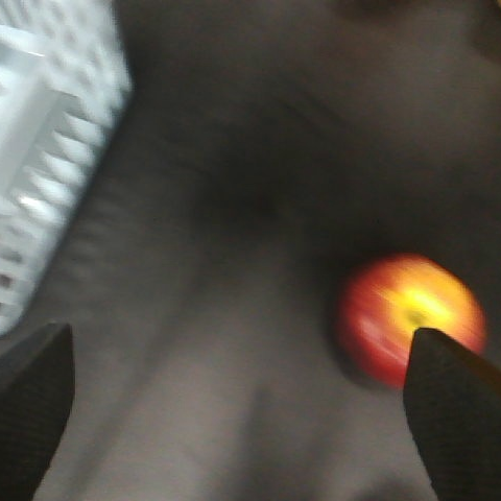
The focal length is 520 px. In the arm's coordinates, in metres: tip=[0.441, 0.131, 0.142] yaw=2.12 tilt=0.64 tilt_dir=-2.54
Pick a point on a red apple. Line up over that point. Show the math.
Red apple: pixel (404, 292)
Spot straight below the gripper: (250, 370)
Gap right in the image ≈ 0.090 m
Gap up in the image ≈ 0.045 m
Image right, in the arm's axes = (cos(yaw), sin(yaw)) = (cos(2.12), sin(2.12)) = (-0.522, 0.853)
Image up, in the arm's axes = (-sin(yaw), cos(yaw)) = (-0.853, -0.522)
Move = gap right × image right + gap up × image up = 0.090 × (-0.522, 0.853) + 0.045 × (-0.853, -0.522) = (-0.085, 0.053) m
Target = tip + move = (0.441, 0.131) + (-0.085, 0.053) = (0.356, 0.184) m
Distance to move = √((-0.085)² + 0.053²) = 0.100 m
Lined up before moving (within 0.02 m)? 0.100 ≥ 0.02, so no
